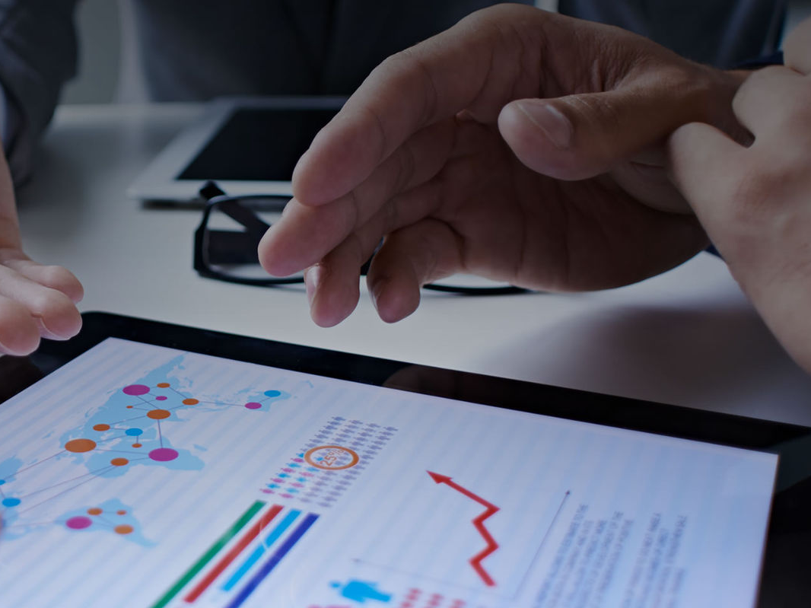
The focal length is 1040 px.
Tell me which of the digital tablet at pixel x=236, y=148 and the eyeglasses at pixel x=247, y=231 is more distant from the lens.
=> Probably the digital tablet.
